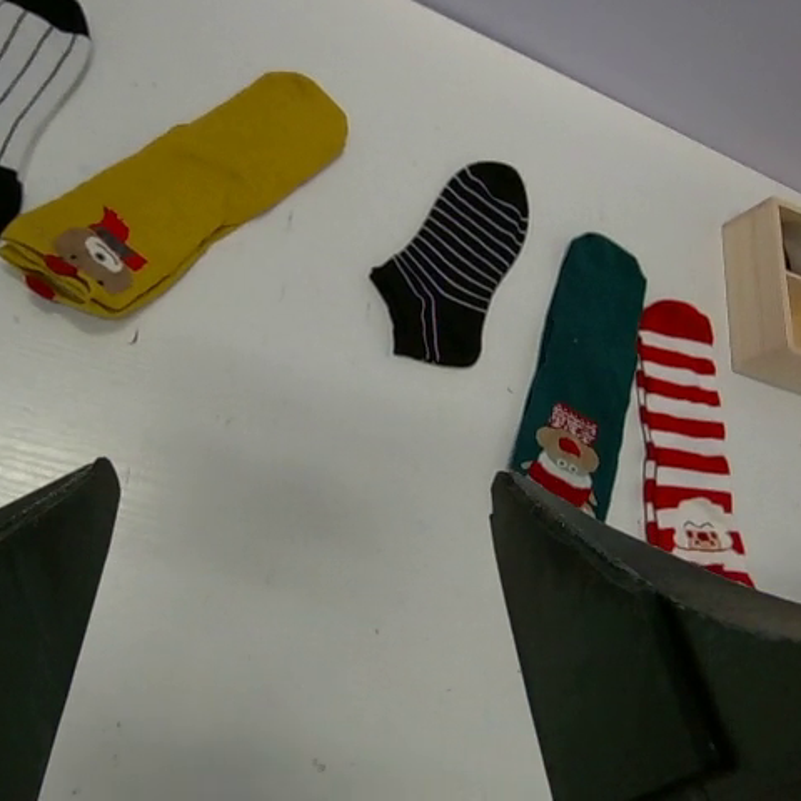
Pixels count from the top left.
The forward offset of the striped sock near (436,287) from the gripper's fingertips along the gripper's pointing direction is 306 mm.
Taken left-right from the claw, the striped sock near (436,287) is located 84 mm to the right.
